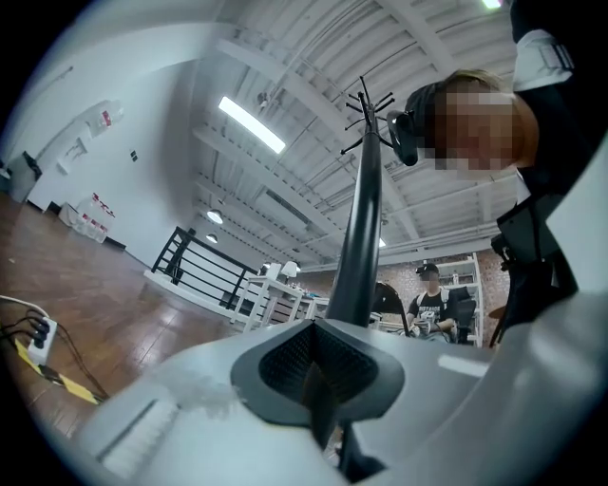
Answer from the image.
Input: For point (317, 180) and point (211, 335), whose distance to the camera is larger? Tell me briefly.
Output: Looking at point (317, 180) and point (211, 335), the one further back is point (317, 180).
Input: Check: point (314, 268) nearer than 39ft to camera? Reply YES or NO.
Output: YES
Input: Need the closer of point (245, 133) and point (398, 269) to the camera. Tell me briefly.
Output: Comparing how far point (245, 133) and point (398, 269) are from the camera, the nearer is point (245, 133).
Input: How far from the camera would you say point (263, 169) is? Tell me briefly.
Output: The distance from the camera to point (263, 169) is 9.4ft.
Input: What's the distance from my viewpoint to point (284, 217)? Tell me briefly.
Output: In camera coordinates, point (284, 217) has a depth of 12.4ft.
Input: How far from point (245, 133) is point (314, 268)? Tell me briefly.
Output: The vector from point (314, 268) to point (245, 133) has a length of 15.3ft.
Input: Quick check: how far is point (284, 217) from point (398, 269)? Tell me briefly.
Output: From point (284, 217) to point (398, 269) it is 10.7ft.
